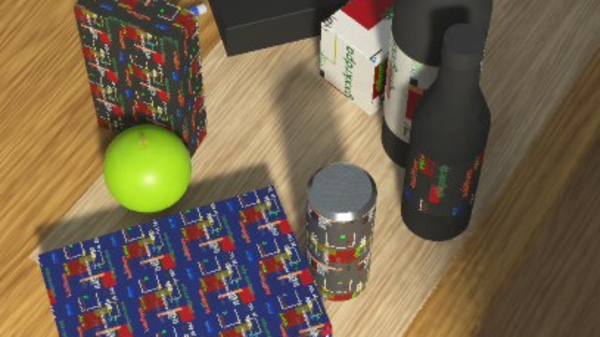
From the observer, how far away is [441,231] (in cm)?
108.2

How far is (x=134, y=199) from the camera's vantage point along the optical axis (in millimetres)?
1067

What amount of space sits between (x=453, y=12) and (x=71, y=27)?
427 mm

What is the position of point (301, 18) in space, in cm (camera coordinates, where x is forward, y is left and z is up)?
(119.3, -0.1, 14.0)

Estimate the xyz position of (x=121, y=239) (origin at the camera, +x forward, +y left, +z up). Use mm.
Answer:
(1058, 148, -59)

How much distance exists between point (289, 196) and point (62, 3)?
1.049 ft

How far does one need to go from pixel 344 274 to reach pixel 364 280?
0.036 metres

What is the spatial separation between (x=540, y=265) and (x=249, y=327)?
4.007ft

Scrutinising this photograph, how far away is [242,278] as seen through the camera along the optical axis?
3.404ft

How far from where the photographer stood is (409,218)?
3.574 feet

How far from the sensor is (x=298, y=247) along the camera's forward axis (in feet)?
3.458

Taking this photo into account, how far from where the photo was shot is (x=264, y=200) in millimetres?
1080

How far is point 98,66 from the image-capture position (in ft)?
3.544

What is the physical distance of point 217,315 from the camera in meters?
1.018
